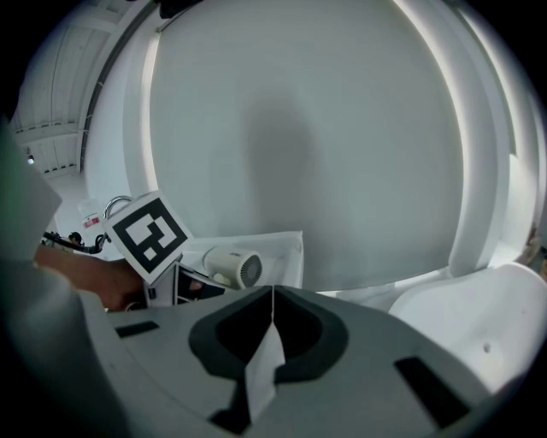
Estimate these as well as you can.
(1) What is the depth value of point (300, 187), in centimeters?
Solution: 39.9 centimeters or so.
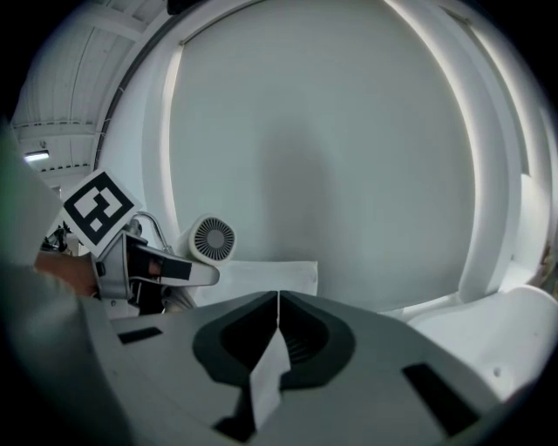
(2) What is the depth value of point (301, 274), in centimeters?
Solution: 29.4 centimeters or so.
